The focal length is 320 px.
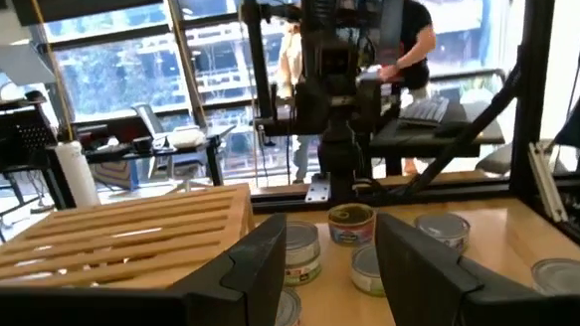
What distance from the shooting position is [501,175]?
688 mm

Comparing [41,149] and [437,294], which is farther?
[41,149]

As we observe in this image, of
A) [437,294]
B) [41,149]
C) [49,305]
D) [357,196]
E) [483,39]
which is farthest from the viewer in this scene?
[483,39]

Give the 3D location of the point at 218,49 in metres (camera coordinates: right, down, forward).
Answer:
(-0.728, -1.162, 3.348)

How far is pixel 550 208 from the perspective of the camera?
0.528 meters

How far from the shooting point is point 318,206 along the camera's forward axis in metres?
0.686

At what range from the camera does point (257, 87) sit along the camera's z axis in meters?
1.147

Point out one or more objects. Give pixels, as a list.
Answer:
- person (410, 44)

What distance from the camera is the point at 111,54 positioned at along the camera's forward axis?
3.408 m

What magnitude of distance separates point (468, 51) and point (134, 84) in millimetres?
3476

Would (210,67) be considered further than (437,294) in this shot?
Yes

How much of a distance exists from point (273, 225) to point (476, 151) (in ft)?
2.929

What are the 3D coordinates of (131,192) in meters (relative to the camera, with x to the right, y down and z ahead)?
(-1.714, 0.321, 3.551)

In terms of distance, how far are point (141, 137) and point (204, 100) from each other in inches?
45.59

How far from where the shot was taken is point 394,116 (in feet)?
3.545

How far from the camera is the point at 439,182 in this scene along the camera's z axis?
696 millimetres

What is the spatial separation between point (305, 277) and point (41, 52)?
406.3cm

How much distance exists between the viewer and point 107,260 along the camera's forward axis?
281mm
